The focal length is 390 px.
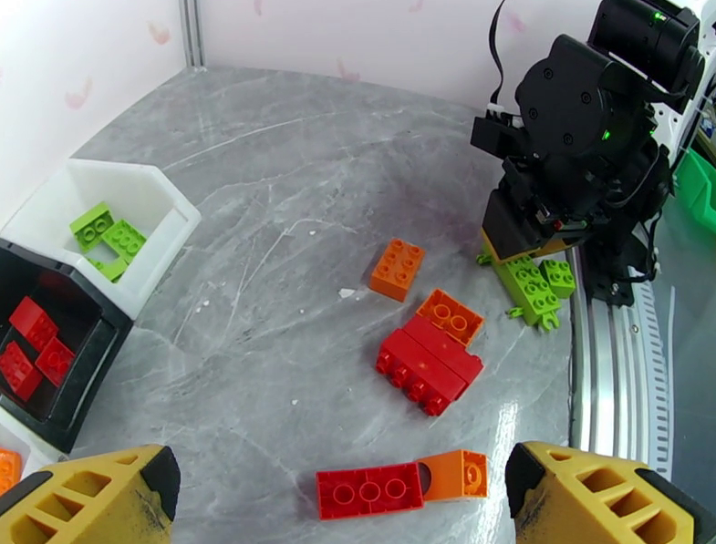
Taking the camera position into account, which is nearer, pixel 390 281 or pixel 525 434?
pixel 525 434

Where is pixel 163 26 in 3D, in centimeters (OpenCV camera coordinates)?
(-38.2, -49.6, 55.8)

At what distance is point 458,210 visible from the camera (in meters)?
0.399

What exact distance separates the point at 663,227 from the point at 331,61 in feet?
2.121

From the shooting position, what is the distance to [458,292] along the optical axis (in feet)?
1.082

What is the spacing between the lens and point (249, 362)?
274mm

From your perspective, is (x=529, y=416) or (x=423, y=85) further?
(x=423, y=85)

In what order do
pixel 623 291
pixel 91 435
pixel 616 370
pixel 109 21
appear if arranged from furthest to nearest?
pixel 109 21 > pixel 623 291 > pixel 616 370 > pixel 91 435

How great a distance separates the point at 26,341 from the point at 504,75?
2.558 ft

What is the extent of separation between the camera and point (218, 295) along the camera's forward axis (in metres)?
0.310

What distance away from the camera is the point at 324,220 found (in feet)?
1.227

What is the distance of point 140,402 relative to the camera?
0.242 m

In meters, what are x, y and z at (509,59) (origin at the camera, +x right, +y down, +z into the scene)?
(0.267, -0.371, 0.544)

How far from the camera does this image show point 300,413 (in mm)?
254

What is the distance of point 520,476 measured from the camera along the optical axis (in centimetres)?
8.2

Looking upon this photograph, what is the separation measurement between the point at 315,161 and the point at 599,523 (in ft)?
1.433

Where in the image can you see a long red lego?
[369, 491]

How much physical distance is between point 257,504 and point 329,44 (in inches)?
27.79
